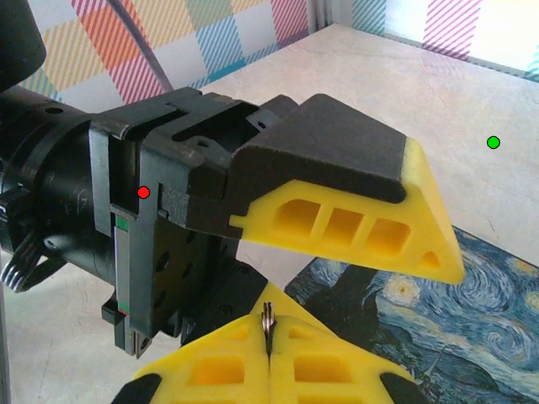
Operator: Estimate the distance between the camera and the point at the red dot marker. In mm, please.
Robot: 84 mm
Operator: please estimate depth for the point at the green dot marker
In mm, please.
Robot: 412 mm
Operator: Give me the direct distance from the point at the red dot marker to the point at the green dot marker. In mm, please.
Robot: 445 mm
